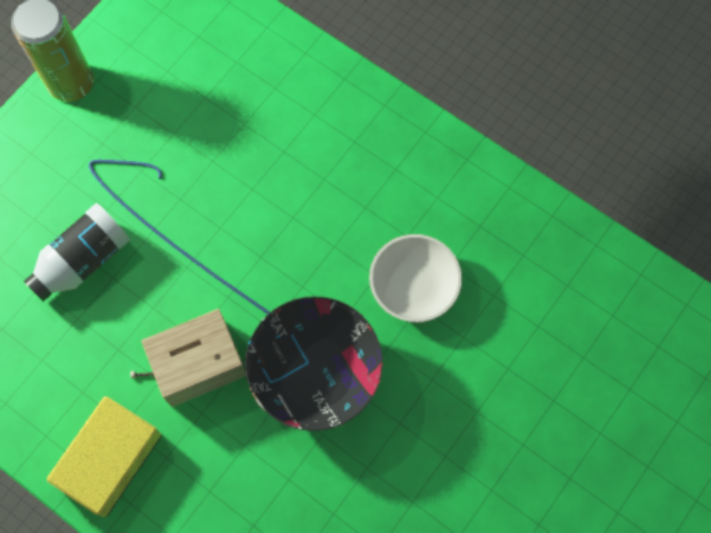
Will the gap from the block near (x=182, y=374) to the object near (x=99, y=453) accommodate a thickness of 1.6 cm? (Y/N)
Y.
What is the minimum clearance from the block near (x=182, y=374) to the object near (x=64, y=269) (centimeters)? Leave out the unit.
9.9
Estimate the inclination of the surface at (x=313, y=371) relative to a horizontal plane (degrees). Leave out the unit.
0
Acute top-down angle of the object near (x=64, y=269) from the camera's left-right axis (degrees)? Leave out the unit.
45
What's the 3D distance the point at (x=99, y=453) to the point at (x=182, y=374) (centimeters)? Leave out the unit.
10.9
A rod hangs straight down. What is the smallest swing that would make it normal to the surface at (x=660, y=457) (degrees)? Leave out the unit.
0
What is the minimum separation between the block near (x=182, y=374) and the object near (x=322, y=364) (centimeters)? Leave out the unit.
0.5
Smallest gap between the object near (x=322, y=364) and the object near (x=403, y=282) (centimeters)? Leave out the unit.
3.1
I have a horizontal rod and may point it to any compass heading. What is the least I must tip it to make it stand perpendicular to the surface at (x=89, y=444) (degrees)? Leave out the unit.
90
